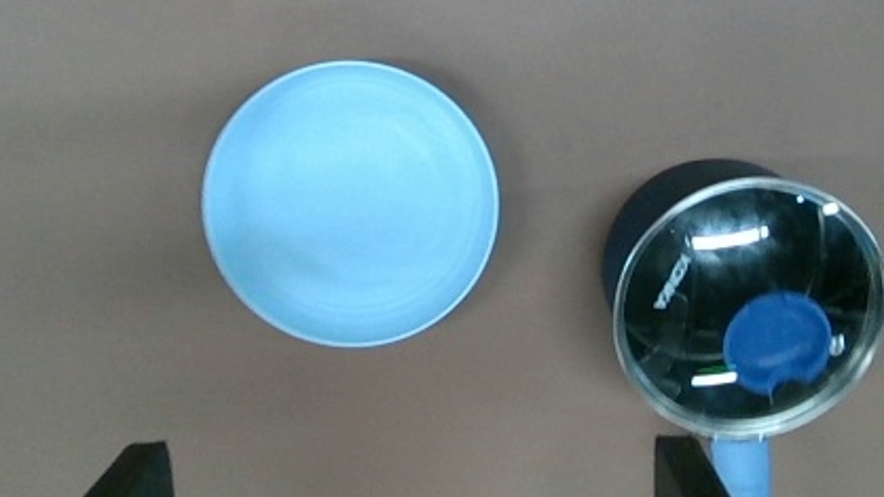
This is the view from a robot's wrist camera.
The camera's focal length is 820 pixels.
[request] Forward gap along the approach axis between gripper tips and the blue plate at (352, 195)? Report lengths in centimeters.
[reply] Along where the gripper points, the separation between its tips and the blue plate is 41.1 centimeters.
[request] Say whether the blue plate is left of the gripper.
[reply] Yes.
